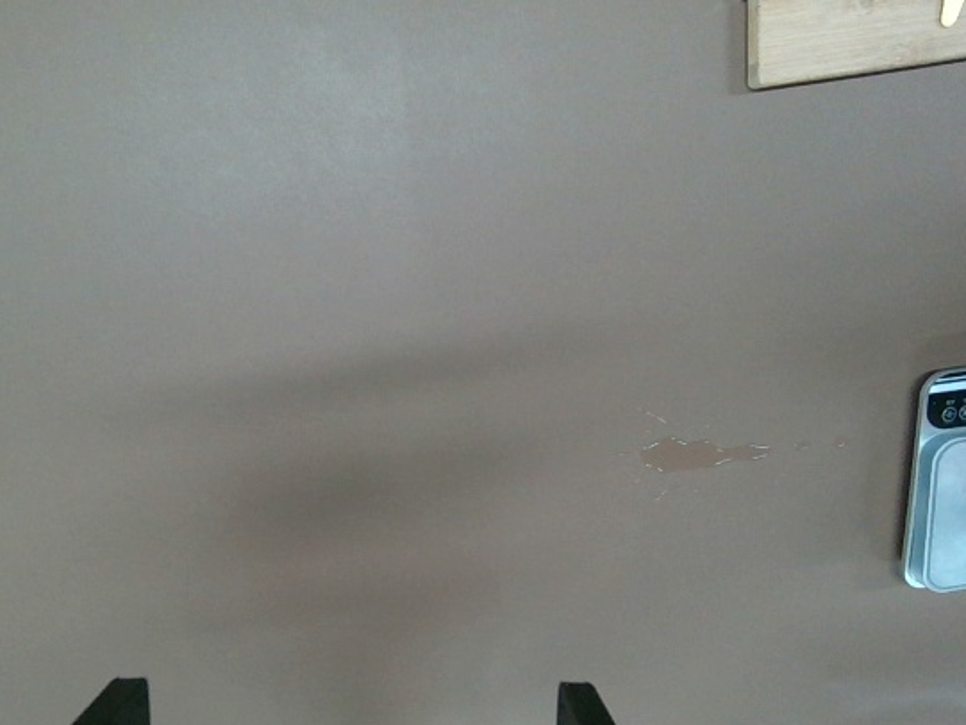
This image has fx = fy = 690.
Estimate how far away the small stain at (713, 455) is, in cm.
61.3
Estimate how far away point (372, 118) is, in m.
0.49
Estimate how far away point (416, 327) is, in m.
0.54
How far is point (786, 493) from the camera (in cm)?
60.7
